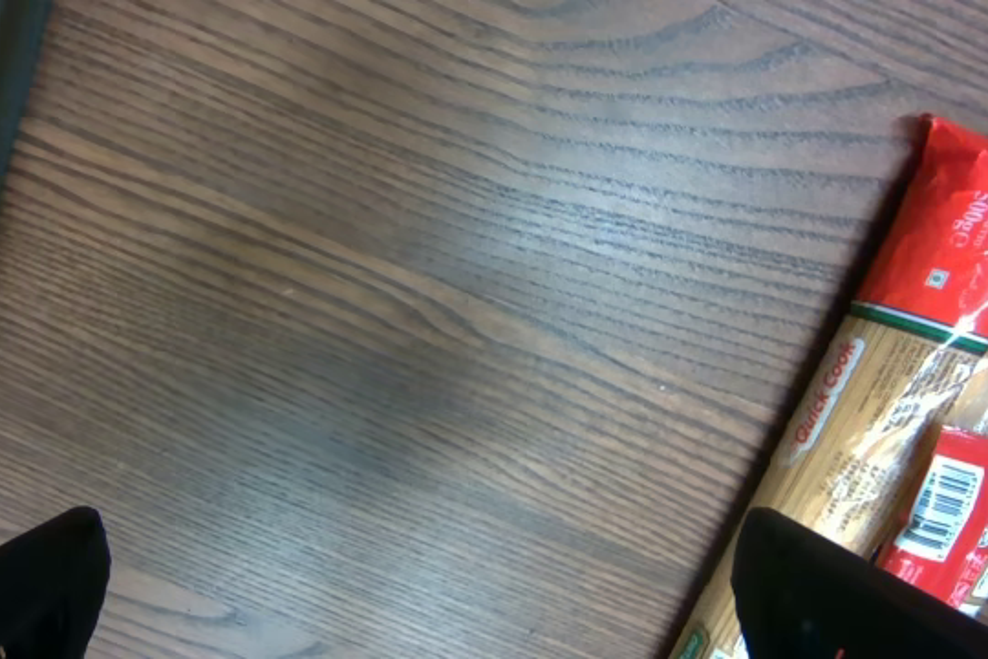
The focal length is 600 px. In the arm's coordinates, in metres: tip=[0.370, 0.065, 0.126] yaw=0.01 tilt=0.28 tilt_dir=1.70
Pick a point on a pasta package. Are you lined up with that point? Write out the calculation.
Pasta package: pixel (912, 341)
Where the gripper would land: (422, 358)
Error right in the image ≈ 0.162 m
Error up in the image ≈ 0.014 m
Image right, in the arm's axes = (cos(yaw), sin(yaw)) = (cos(0.01), sin(0.01)) = (1.000, 0.010)
Image up, in the arm's axes = (-sin(yaw), cos(yaw)) = (-0.010, 1.000)
Move = error right * image right + error up * image up = 0.162 * (1.000, 0.010) + 0.014 * (-0.010, 1.000) = (0.162, 0.016) m
Goal = tip + move = (0.370, 0.065) + (0.162, 0.016) = (0.532, 0.081) m
Distance to move = sqrt(0.162^2 + 0.016^2) = 0.163 m
Lined up (within 0.02 m)? 0.163 >= 0.02, so no
